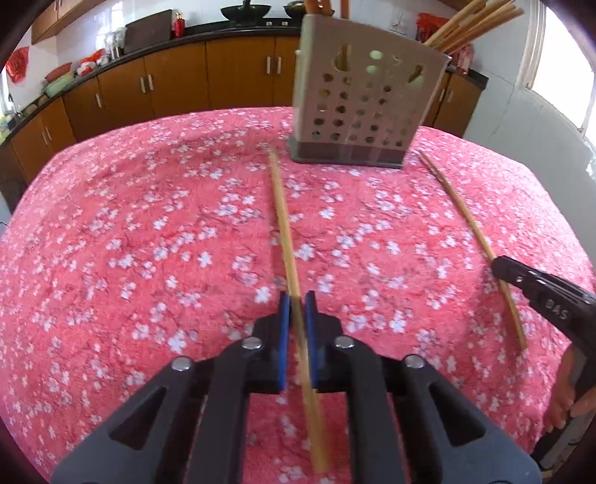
1. From where the camera stands, is the point at <156, 89> or the point at <244, 219> closer?
The point at <244, 219>.
2. What is the depth value of the point at <355, 319> in inches?
Around 4.9 in.
3. Guess how far the point at <300, 76> is from the lens. (in inches)
Around 6.2 in.
4. Is the point at <365, 347> located more distant from the camera compared to the point at <455, 275>?
No.
5. From the point at <376, 234>, how far is the point at <156, 89> in inches?
Around 58.3 in.
6. Measure the straight-line distance from the point at <244, 219> to the point at <355, 319>. (in inches)
Around 4.0 in.
7. Please verify whether the lens is less than 15 in from the point at <376, 234>.
Yes.
8. What's the 3D distance the point at <300, 76> to the point at <365, 347> in inches?
Around 7.9 in.
